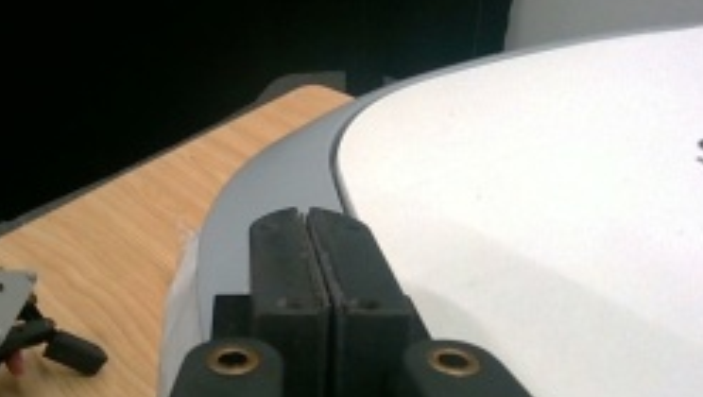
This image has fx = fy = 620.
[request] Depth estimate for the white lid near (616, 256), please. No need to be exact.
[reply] Around 0.11 m
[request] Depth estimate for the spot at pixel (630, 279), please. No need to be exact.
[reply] Around 0.11 m
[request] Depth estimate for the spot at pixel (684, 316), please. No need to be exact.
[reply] Around 0.12 m
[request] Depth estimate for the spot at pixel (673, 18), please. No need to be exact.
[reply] Around 1.71 m
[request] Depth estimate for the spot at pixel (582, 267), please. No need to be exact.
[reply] Around 0.10 m
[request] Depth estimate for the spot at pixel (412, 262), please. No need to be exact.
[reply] Around 0.11 m
